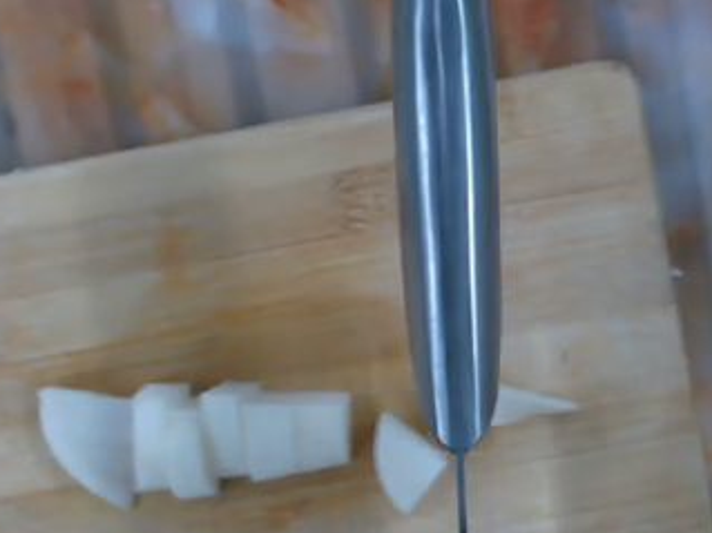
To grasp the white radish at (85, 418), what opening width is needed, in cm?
About 2.5 cm, judging by the image.
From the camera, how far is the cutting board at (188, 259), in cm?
31.8 cm, roughly.
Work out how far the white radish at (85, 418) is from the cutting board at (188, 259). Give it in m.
Roughly 0.058 m in a straight line.
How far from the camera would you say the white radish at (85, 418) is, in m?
Roughly 0.312 m.
